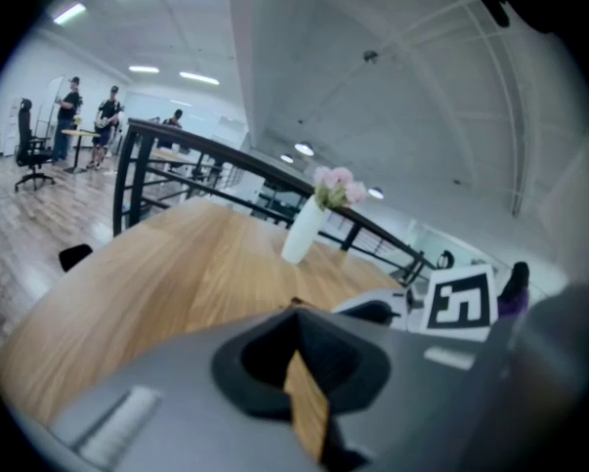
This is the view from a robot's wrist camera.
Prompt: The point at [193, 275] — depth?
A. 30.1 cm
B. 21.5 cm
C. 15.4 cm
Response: B. 21.5 cm

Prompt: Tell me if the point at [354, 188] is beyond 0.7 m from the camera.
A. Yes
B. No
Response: B. No

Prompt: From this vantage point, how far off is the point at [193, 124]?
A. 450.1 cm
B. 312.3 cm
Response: B. 312.3 cm

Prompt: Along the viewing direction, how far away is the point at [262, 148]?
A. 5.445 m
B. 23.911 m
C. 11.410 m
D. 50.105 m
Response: A. 5.445 m

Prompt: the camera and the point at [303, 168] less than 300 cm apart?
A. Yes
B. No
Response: B. No

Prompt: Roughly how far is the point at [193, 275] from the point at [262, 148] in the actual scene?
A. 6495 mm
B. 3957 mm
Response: A. 6495 mm

